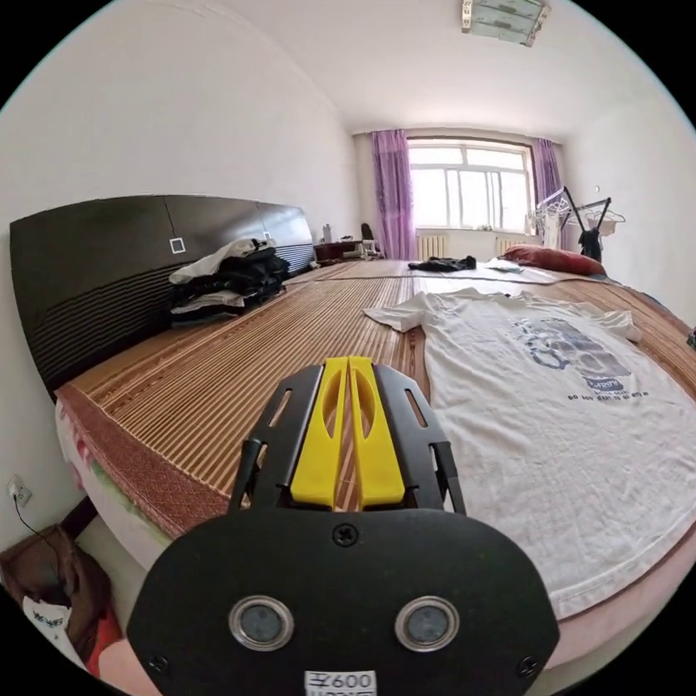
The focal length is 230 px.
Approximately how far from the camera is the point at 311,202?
2242 mm

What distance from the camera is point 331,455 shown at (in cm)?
7.4

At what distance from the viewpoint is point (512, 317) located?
1.823 ft

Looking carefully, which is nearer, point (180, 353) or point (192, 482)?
point (192, 482)

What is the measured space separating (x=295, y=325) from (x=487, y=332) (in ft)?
1.580

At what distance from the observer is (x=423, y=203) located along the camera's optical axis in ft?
11.442

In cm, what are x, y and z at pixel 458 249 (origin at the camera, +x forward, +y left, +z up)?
(351.2, -183.7, 164.9)

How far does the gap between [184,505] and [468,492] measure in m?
0.271

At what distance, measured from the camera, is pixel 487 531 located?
42mm

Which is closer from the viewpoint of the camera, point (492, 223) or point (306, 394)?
point (306, 394)

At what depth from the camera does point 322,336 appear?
54.0 cm

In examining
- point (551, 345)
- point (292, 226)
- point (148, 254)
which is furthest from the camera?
point (292, 226)

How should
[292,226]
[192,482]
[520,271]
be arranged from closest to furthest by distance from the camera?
[192,482]
[520,271]
[292,226]

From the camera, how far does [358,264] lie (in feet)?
6.076

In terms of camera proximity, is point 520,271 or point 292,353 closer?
point 292,353

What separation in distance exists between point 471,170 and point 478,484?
15.372 ft

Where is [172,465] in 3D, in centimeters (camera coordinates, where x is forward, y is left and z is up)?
(20.5, 20.4, -13.4)

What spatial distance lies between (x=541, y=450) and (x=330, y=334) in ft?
1.515

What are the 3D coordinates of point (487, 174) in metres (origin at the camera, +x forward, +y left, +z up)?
(2.959, -2.371, 2.969)

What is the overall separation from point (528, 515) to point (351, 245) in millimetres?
2522

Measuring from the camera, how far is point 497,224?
3225mm

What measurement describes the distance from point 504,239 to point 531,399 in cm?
420.3

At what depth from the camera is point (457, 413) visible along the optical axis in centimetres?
26.9
